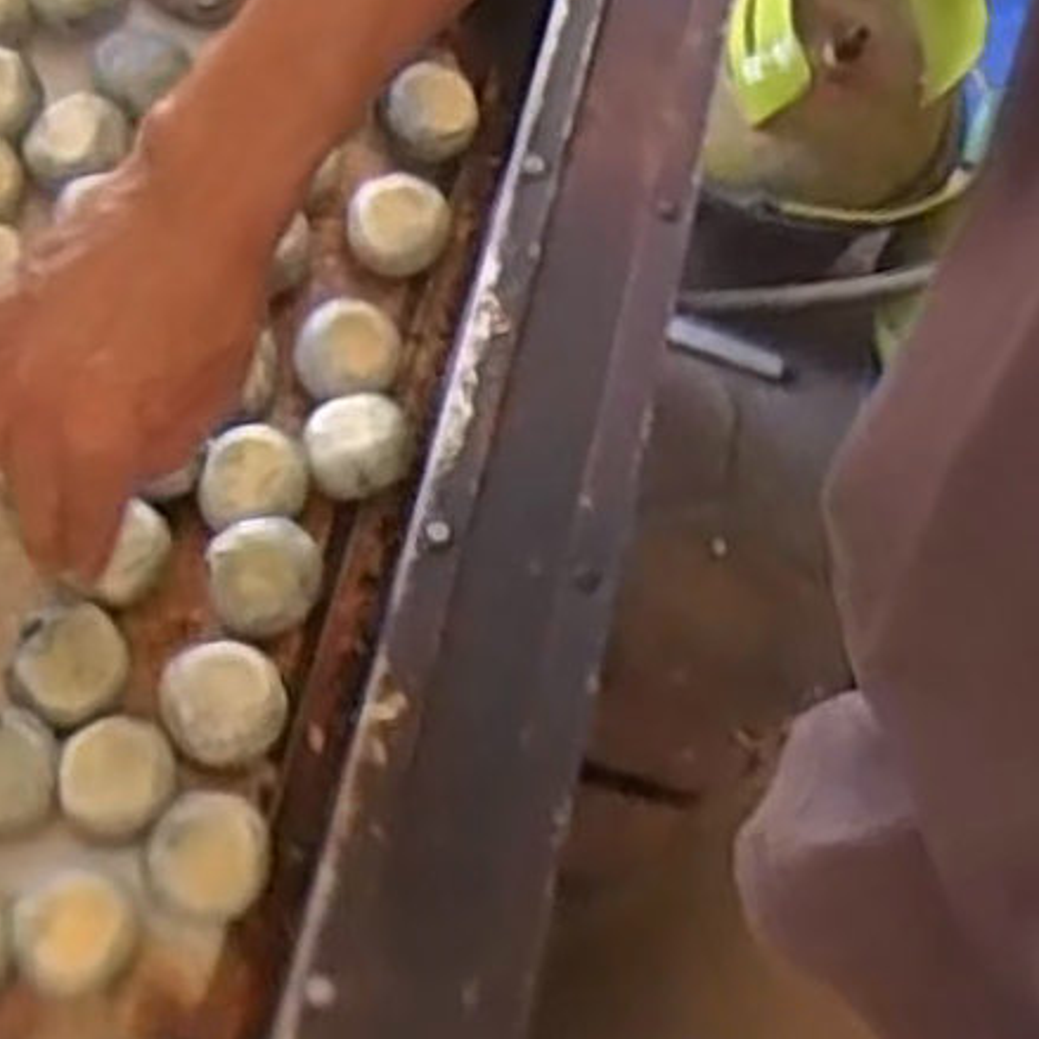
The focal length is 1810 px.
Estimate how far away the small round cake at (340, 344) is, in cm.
68.0
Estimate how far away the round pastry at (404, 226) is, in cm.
71.6
